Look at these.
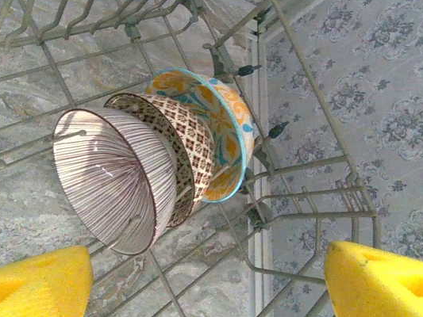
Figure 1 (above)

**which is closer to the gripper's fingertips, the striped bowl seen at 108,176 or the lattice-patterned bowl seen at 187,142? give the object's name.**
lattice-patterned bowl

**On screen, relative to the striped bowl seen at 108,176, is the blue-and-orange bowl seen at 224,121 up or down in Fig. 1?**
up

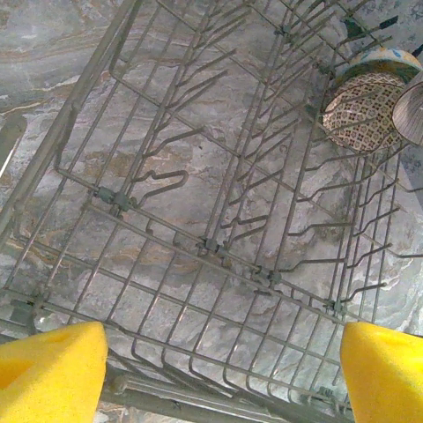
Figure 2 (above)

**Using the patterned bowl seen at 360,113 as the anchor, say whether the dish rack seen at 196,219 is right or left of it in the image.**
left

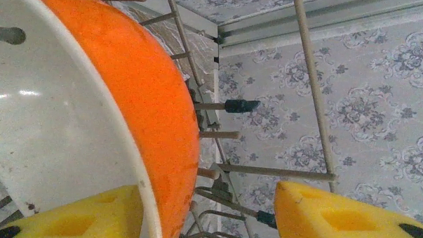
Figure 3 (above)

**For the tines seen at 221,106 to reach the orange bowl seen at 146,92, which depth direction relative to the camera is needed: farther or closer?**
closer

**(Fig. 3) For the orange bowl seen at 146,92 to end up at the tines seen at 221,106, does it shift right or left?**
right

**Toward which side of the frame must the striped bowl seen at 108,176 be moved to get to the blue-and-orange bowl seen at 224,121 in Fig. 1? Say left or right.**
right

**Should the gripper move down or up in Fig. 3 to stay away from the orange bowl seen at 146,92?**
down

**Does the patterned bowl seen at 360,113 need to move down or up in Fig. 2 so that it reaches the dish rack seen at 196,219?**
down

